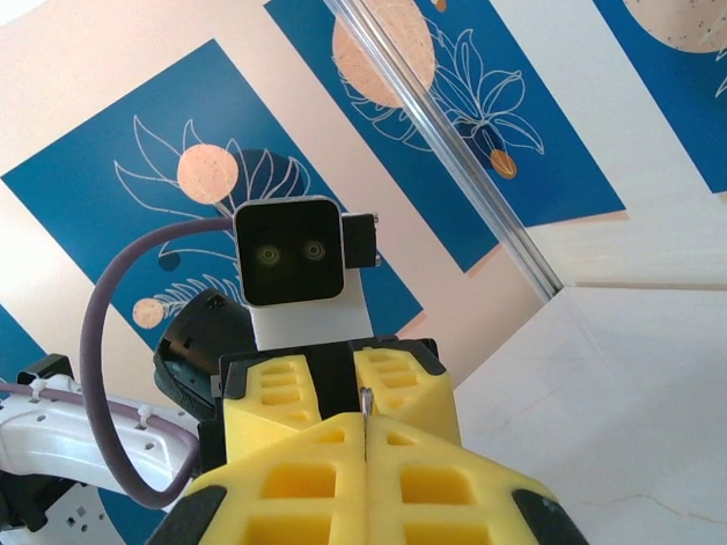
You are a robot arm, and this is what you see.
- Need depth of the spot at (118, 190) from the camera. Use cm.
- Around 75.3 cm
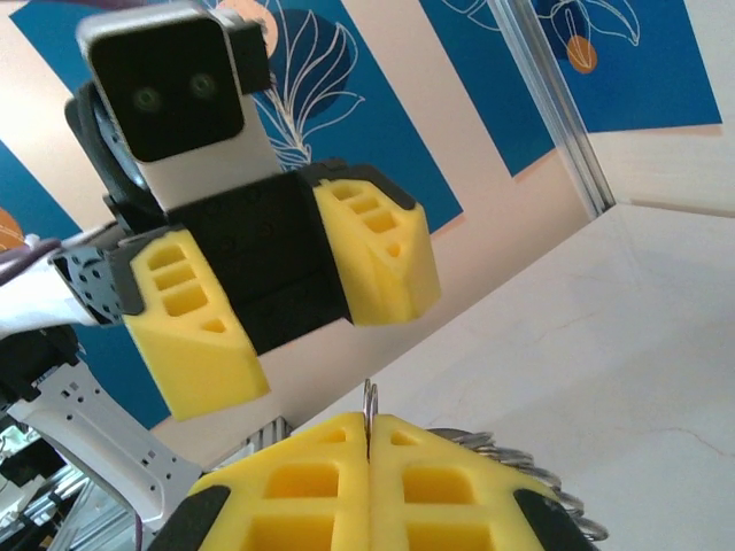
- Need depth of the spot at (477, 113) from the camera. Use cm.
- Around 77.8 cm
